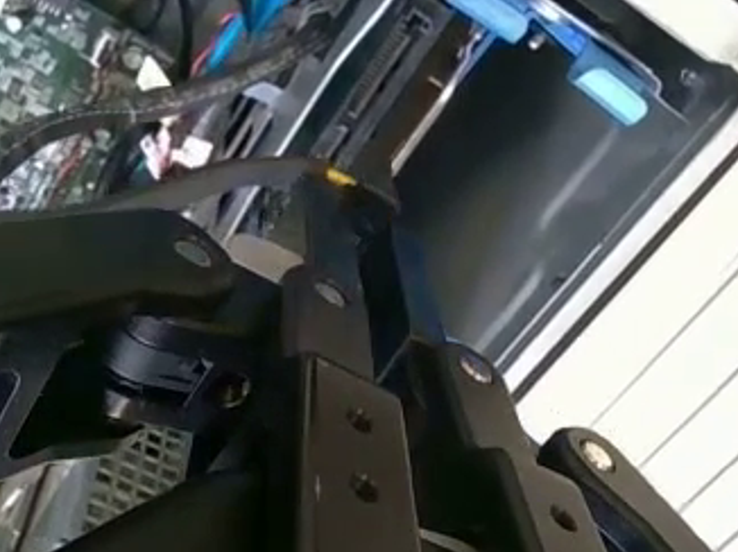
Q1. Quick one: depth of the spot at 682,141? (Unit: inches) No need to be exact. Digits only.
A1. 7

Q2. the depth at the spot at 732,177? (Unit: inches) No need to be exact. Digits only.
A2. 15

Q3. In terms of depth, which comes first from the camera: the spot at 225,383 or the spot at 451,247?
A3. spot at 225,383

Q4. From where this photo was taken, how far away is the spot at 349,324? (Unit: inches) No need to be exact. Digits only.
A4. 5

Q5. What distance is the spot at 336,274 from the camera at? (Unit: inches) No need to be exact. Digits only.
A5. 5

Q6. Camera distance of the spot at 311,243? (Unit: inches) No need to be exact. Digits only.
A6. 5

